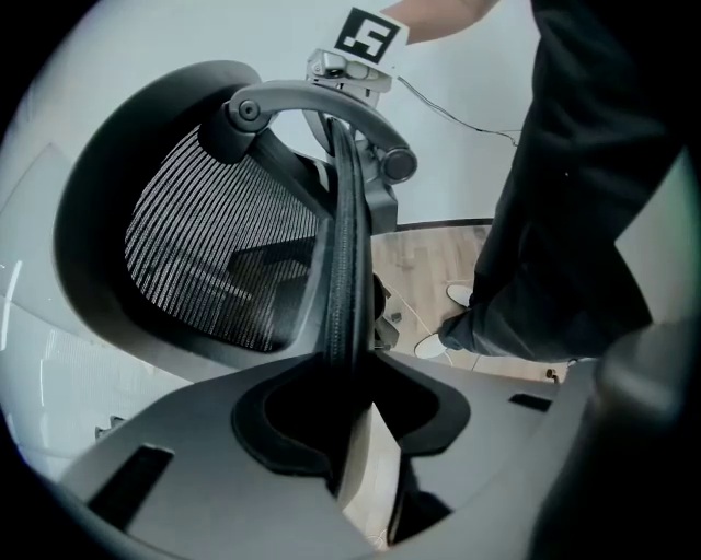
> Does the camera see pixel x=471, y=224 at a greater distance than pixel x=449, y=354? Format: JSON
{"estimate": true}
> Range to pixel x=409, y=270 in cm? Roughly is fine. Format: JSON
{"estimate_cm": 115}
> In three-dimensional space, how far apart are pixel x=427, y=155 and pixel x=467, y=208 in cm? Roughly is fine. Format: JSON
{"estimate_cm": 53}
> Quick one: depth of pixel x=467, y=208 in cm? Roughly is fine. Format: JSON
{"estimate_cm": 107}
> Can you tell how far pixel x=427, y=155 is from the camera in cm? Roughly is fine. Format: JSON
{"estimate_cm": 83}
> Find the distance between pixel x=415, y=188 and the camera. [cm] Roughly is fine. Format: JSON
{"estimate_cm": 103}
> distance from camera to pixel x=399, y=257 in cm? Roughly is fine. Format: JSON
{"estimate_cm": 121}
